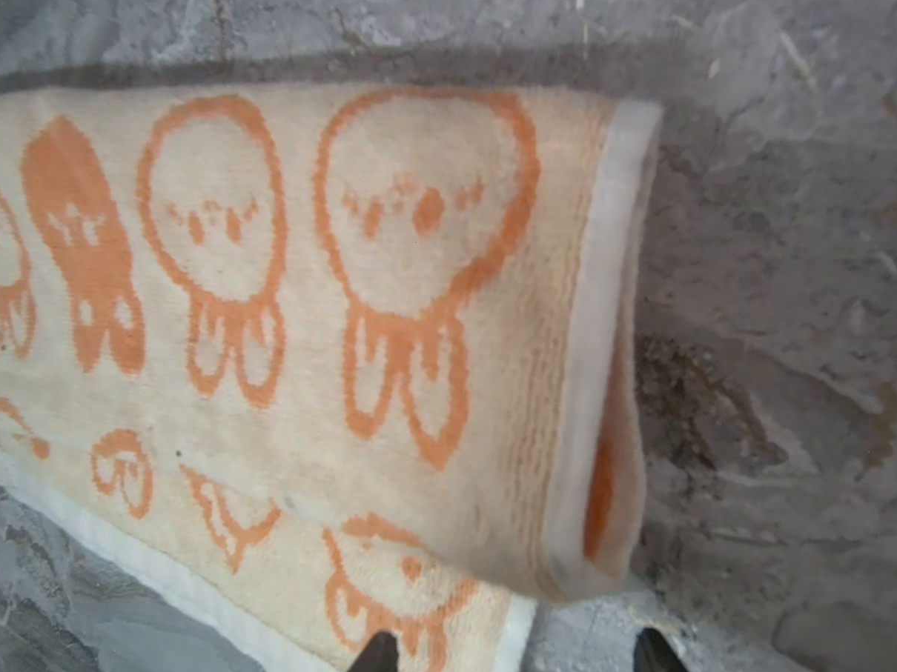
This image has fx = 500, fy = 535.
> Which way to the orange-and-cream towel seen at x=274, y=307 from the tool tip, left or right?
Left
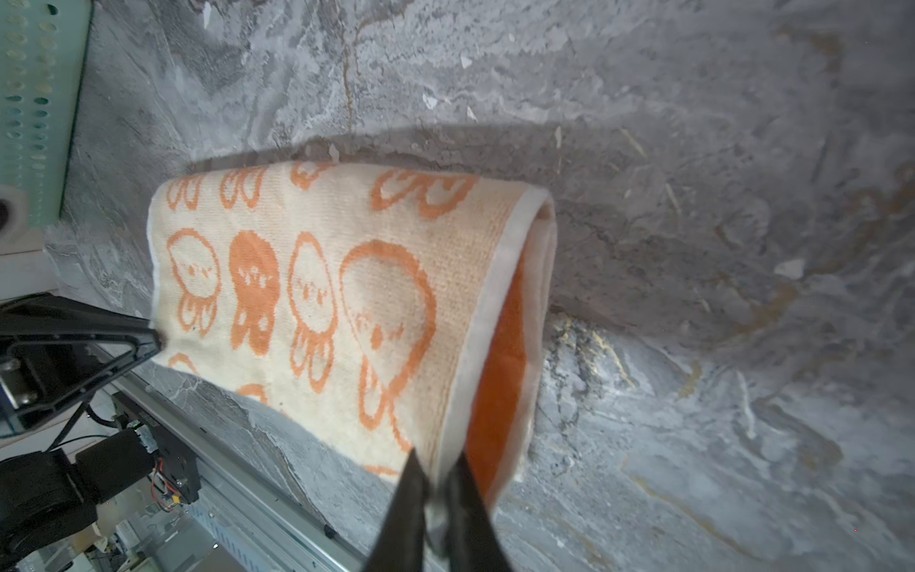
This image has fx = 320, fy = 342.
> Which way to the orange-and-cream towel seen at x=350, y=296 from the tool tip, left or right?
Left
